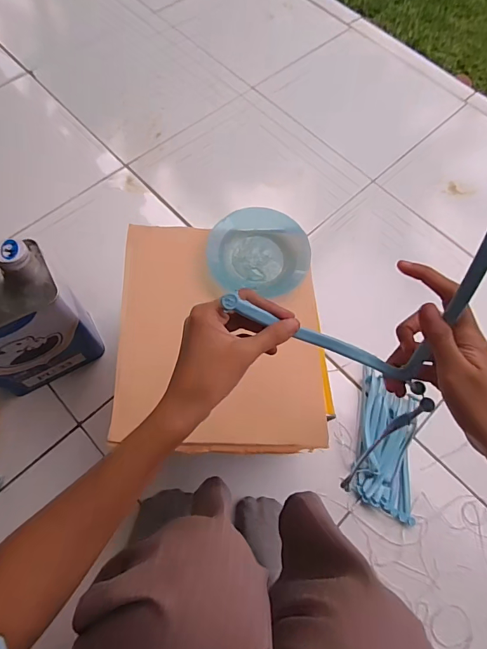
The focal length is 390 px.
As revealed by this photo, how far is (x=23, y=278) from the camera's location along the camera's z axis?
475 millimetres

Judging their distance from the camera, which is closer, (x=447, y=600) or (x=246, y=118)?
(x=447, y=600)

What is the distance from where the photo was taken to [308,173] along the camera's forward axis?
3.024 ft

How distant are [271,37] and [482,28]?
948 mm

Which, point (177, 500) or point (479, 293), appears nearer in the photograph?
point (177, 500)

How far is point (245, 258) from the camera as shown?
1.645 ft

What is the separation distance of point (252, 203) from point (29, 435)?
0.666 meters

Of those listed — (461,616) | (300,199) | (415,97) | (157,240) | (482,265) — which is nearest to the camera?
(482,265)

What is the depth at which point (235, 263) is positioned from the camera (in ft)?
1.631

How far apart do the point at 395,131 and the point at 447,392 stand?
89.1 centimetres

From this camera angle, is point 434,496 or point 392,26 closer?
point 434,496

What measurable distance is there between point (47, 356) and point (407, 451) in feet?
1.961

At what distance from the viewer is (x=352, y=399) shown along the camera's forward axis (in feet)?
2.257

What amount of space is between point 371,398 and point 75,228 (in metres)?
0.688

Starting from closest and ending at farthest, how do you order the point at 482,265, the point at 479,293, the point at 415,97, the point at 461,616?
the point at 482,265, the point at 461,616, the point at 479,293, the point at 415,97

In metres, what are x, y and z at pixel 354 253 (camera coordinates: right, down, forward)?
(0.253, -0.166, 0.902)

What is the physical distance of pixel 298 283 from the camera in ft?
1.621

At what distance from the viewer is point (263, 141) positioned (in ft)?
3.098

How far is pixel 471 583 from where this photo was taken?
59.9 cm

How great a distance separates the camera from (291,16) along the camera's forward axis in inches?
40.23

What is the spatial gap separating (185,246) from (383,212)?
538mm

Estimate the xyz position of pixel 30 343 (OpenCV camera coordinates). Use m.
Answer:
(-0.293, 0.025, 0.526)

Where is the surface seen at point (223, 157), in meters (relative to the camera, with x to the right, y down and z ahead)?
(-0.049, -0.406, 0.932)
